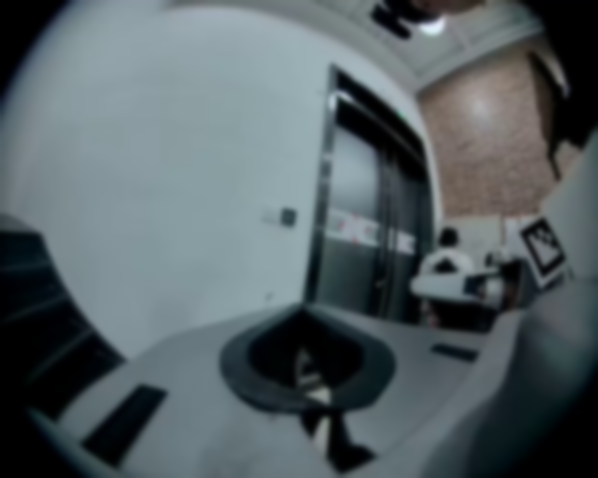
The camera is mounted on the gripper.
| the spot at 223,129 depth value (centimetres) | 63.1 |
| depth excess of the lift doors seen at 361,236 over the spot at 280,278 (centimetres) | 51.1 |
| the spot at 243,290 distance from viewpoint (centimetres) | 68.0 |
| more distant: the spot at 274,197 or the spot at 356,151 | spot at 356,151 |
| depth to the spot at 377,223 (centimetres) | 138.3 |
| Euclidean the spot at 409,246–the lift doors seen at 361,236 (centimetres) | 102.1 |
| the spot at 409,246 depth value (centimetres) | 169.0 |
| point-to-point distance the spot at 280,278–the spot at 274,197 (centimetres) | 44.1 |
